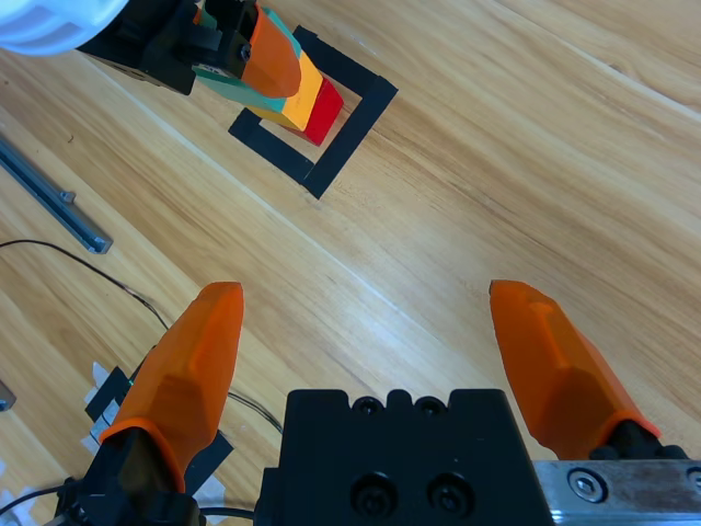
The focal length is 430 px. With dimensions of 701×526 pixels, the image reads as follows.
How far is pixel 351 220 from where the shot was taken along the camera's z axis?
1.081 feet

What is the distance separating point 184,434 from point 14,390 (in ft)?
1.438

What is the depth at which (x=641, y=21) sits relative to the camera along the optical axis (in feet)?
0.919

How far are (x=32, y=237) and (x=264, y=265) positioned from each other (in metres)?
0.250

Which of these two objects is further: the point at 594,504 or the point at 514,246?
the point at 514,246

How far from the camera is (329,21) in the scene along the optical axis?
13.27 inches

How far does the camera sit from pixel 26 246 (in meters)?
0.414

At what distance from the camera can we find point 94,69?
0.397 m

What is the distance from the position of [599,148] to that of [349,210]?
0.581 ft

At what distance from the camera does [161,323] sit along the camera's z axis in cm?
37.2

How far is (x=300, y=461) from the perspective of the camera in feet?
0.231

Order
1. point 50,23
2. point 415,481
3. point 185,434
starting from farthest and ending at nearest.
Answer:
point 50,23, point 185,434, point 415,481

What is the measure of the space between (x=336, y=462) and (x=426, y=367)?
0.828ft

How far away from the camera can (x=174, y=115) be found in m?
0.373

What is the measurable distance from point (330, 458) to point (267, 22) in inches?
7.60

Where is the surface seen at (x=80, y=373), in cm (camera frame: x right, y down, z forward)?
(-25.0, 9.4, 39.4)

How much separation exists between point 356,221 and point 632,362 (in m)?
0.211

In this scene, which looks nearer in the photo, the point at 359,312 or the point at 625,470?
the point at 625,470

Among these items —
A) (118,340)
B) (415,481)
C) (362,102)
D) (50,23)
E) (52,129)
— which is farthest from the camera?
(52,129)

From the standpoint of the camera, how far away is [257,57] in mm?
192

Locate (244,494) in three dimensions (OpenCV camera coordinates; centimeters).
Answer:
(-8.6, 18.2, 34.8)

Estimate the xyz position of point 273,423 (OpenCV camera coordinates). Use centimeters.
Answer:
(-6.2, 12.1, 34.2)

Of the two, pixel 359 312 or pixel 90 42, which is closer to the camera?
pixel 90 42
